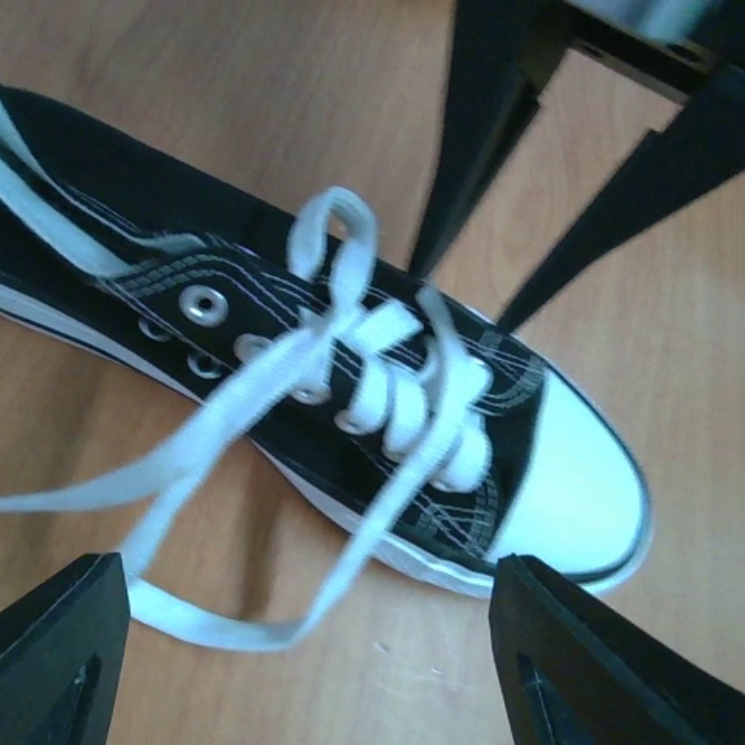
Which object has less sideways clearance from the picture's right border, the white toe cap located at x=576, y=516 or the shoe?
(A) the white toe cap (B) the shoe
Answer: A
Suppose the camera were aimed squarely at the shoe. Which way, right or left, should it pan to center the white toe cap located at x=576, y=516?
(A) left (B) right
Answer: B
